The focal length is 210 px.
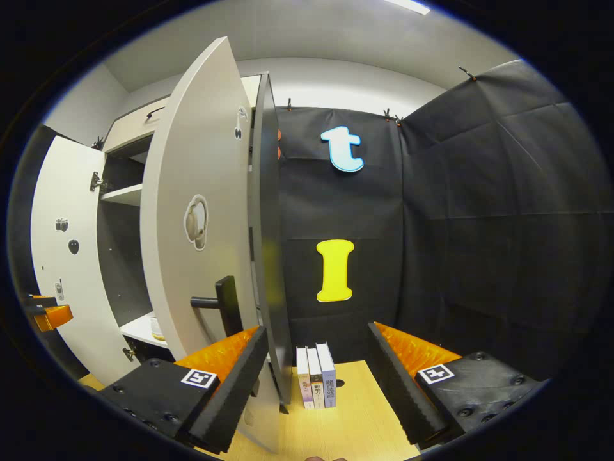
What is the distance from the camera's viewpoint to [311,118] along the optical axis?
97.0cm

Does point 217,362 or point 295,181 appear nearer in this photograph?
point 217,362

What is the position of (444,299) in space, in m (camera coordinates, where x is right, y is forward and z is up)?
(0.585, 0.683, -0.332)

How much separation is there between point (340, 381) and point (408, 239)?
0.813 metres

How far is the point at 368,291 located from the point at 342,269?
195mm

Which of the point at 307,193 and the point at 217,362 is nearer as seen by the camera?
the point at 217,362

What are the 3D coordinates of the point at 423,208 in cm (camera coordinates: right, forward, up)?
(55.6, 86.4, 12.3)

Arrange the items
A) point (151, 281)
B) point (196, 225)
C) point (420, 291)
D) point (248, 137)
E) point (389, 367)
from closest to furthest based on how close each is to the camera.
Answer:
point (389, 367), point (151, 281), point (196, 225), point (248, 137), point (420, 291)

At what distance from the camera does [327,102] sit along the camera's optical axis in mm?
1016

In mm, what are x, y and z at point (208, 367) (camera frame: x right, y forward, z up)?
(-52, 75, -80)

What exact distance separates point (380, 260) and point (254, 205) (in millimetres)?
789

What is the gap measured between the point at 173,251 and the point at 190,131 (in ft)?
0.385

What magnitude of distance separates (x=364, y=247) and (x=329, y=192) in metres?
0.340

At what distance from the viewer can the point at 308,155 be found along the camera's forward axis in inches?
36.74

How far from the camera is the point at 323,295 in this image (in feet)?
3.003

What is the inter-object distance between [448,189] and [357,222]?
0.460 metres

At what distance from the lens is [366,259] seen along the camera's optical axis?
0.952 meters

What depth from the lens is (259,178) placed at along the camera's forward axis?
36.6 cm

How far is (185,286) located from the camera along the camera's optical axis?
0.430 feet

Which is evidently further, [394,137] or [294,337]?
[394,137]

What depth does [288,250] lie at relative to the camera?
0.902 m

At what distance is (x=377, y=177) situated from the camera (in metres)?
0.982

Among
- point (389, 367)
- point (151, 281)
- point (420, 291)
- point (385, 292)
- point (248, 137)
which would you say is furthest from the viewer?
point (385, 292)
